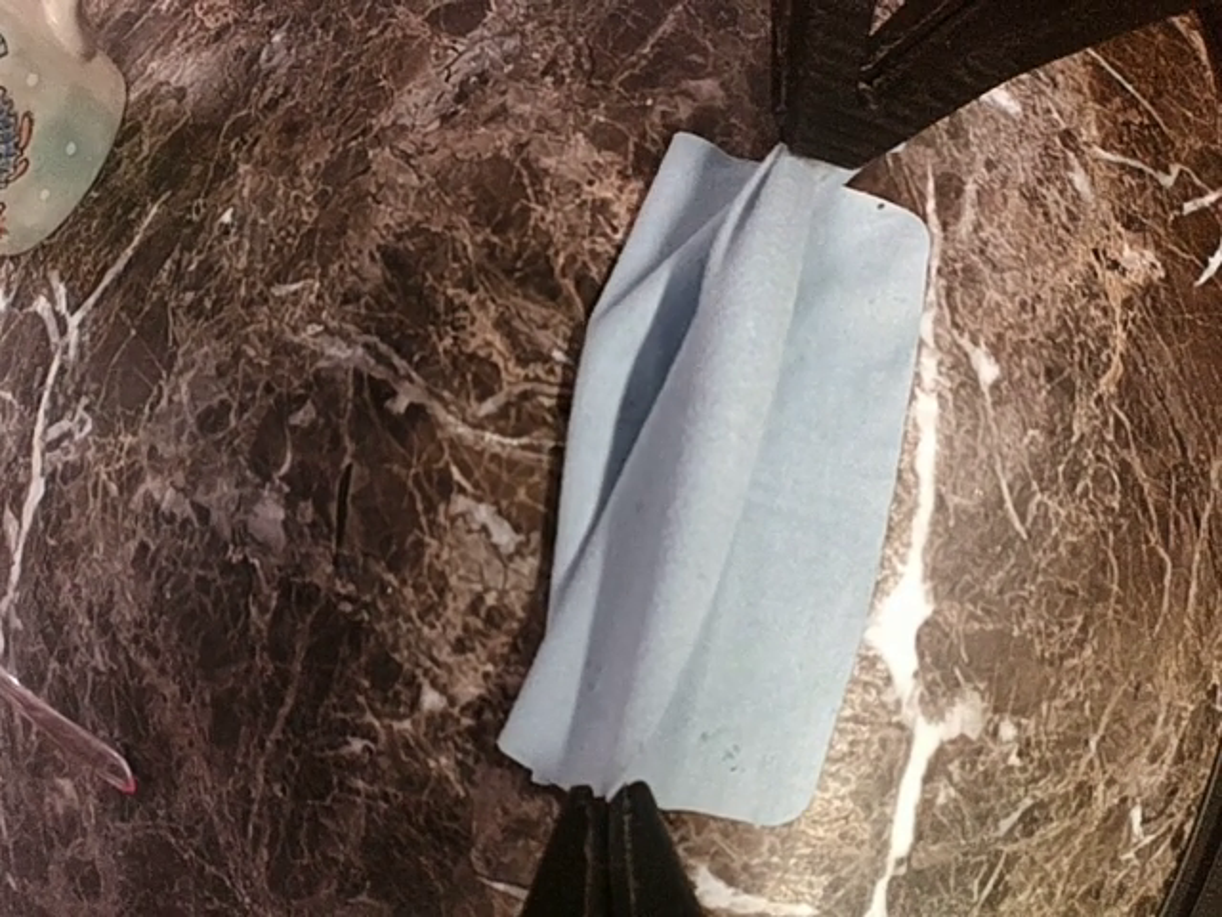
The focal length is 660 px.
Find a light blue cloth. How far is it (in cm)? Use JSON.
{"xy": [745, 377], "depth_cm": 11.5}
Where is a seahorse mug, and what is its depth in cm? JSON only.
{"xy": [69, 138], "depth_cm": 12.8}
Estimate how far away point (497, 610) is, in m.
0.124
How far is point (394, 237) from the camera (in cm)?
13.5
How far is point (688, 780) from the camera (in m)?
0.117
